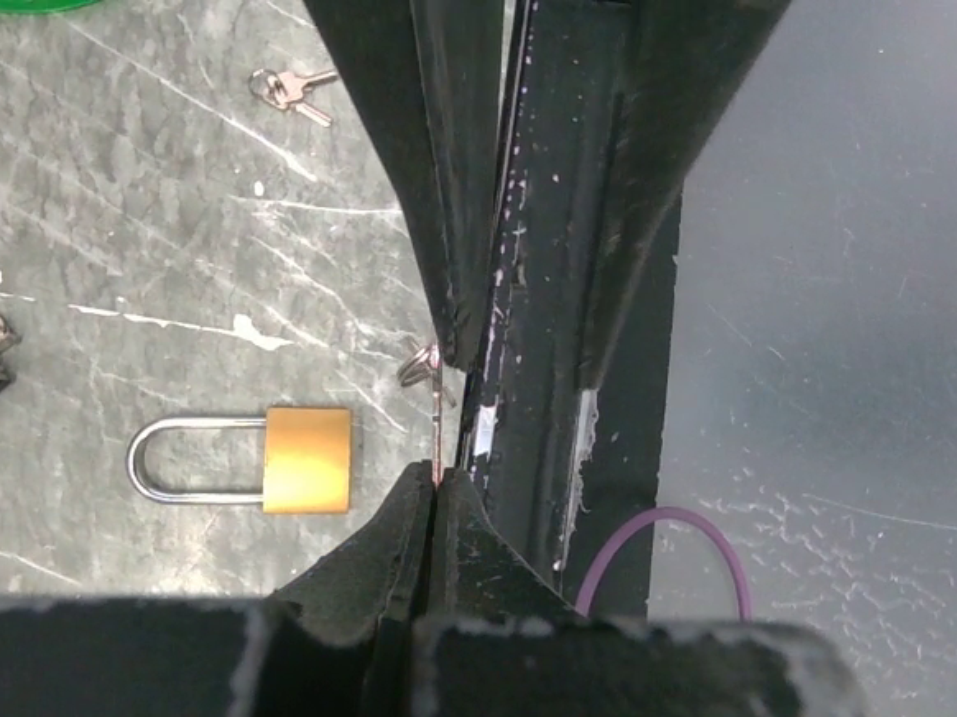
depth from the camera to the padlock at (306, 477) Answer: Close to 37.6cm.
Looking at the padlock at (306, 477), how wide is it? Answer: 4.7cm, roughly.
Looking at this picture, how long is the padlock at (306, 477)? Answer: Best guess, 11.6cm.
